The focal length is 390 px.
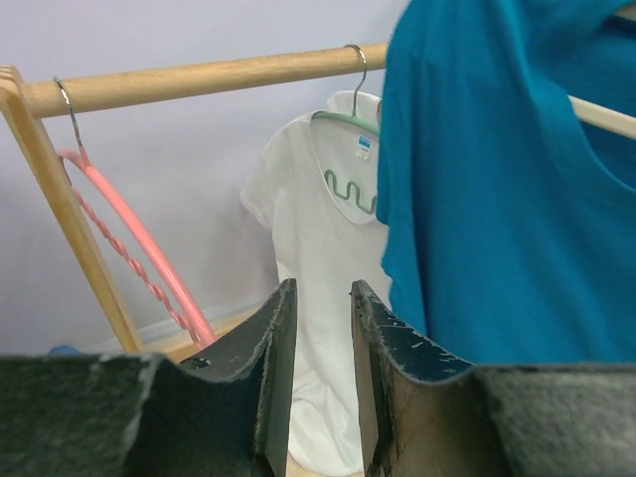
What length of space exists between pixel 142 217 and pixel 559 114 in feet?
2.227

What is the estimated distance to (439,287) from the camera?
1.050 feet

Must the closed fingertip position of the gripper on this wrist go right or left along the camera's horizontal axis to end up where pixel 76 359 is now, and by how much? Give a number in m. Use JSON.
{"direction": "left", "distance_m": 0.023}

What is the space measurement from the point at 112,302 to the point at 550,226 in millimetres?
443

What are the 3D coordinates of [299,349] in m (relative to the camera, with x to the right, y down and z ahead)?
(-0.042, 0.195, 0.687)

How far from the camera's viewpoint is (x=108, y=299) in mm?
433

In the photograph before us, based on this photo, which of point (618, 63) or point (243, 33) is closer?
point (618, 63)

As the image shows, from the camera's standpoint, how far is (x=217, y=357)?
0.254 ft

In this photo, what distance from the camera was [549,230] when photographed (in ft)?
0.921

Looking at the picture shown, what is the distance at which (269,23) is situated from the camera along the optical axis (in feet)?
2.095

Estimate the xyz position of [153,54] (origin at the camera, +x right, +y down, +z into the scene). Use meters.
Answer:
(-0.260, -0.284, 0.590)

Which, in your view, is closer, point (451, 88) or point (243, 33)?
point (451, 88)

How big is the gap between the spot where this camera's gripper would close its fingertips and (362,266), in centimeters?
40.8

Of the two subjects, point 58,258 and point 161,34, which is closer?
point 161,34

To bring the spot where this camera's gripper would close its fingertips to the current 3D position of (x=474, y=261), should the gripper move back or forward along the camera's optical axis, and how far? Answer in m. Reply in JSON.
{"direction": "forward", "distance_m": 0.151}

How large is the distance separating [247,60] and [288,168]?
0.240 m

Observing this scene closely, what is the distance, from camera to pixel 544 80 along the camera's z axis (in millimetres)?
257

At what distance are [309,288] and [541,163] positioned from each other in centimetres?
41.9

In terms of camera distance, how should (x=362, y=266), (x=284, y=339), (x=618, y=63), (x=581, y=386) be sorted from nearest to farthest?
(x=581, y=386), (x=284, y=339), (x=618, y=63), (x=362, y=266)

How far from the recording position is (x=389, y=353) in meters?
0.080

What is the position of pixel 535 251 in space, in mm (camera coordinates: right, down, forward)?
(159, 10, 288)

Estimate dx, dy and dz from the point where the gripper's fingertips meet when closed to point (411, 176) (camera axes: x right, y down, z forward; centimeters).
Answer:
(7.0, -6.9, 16.0)

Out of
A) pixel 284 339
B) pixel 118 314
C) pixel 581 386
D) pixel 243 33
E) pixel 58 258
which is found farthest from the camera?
pixel 58 258

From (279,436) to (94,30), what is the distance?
647mm

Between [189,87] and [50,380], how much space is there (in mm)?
371

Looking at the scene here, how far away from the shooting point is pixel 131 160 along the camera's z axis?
2.152ft

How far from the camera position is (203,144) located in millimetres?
695
